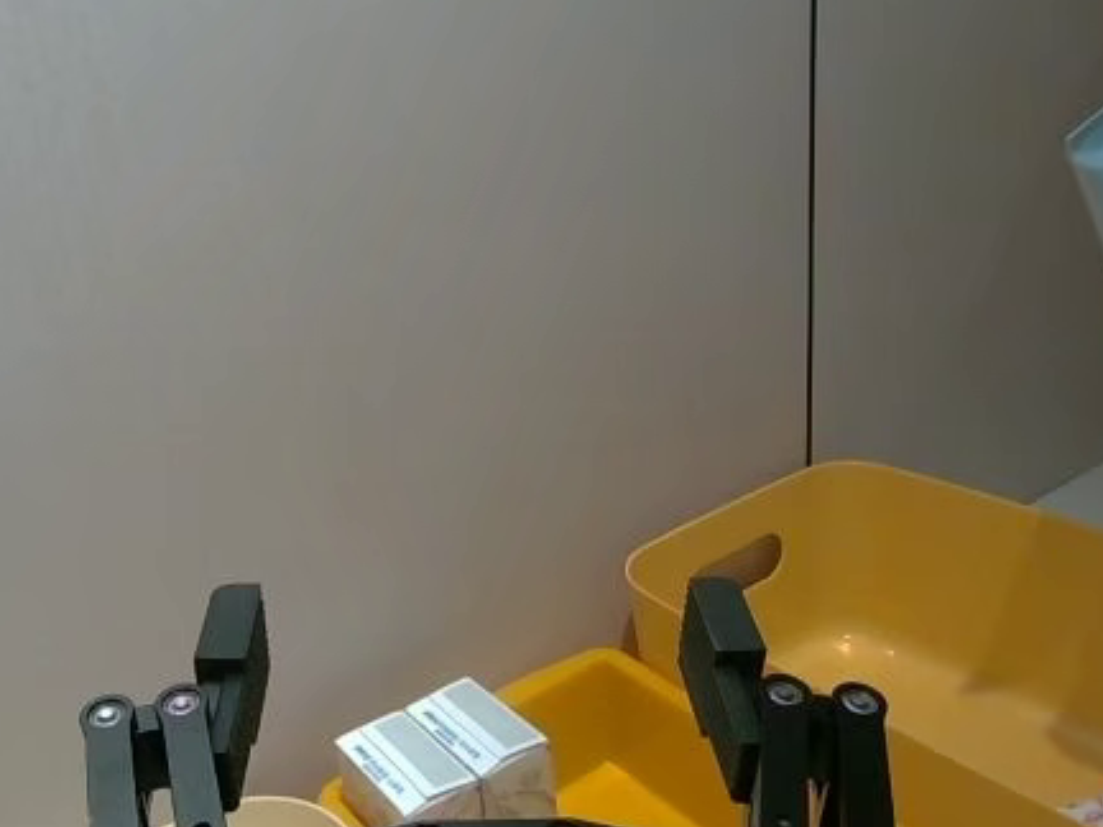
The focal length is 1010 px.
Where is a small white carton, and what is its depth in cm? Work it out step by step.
Location: (471, 721)
Endpoints: (470, 769), (530, 724)
Span in the image = sqrt((530 - 470)**2 + (769 - 724)**2) = 75 px
True span ~ 3.3 cm
Distance = focal length * true span / span in the image = 1010 * 3.3 / 75 = 44.4 cm
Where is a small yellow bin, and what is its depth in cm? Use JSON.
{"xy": [629, 746], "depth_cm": 53.6}
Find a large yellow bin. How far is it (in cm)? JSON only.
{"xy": [1060, 662], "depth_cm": 53.4}
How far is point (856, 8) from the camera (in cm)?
53.9
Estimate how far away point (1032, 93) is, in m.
0.645
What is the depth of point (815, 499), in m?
0.609
